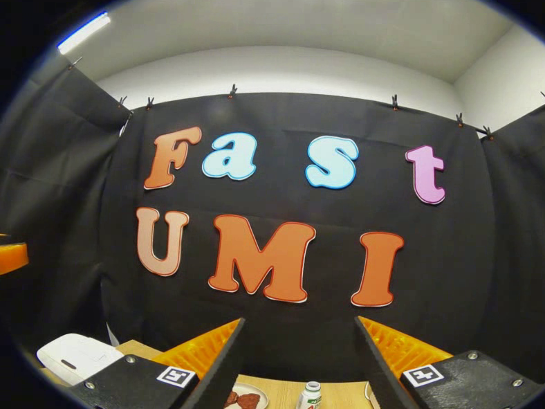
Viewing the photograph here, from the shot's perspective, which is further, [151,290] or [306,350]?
[151,290]

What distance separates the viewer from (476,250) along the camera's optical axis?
0.62 metres

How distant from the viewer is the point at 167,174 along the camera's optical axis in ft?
3.05

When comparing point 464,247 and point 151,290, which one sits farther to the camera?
point 151,290

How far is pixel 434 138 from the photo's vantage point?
2.643 ft

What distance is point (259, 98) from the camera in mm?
975

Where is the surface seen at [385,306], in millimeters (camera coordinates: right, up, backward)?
(404, -420, -650)

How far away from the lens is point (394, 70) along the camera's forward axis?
4.005ft

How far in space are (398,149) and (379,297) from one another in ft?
2.25

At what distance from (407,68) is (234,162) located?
1.74 m

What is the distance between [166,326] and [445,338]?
123.4cm

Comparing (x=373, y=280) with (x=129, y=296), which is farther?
(x=129, y=296)

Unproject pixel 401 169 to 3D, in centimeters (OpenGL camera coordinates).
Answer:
(51.1, 17.0, -77.7)

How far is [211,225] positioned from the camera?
2.668 ft

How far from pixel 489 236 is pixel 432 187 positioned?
1.306 feet

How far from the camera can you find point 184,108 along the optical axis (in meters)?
1.04

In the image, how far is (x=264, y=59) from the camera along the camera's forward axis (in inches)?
47.90

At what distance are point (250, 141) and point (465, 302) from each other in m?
1.21

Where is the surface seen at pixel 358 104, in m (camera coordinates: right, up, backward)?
(0.386, 0.551, -0.898)

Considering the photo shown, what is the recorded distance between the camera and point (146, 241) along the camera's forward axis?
2.878ft

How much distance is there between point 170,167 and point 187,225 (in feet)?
1.11
